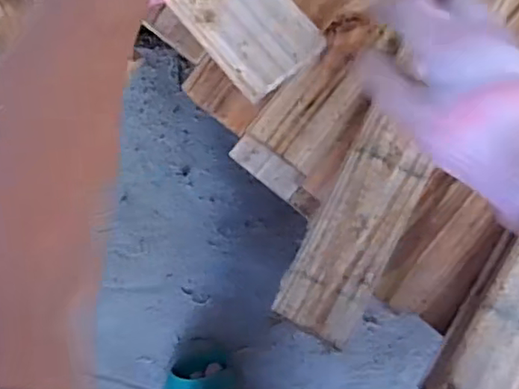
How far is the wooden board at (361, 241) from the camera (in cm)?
52.0
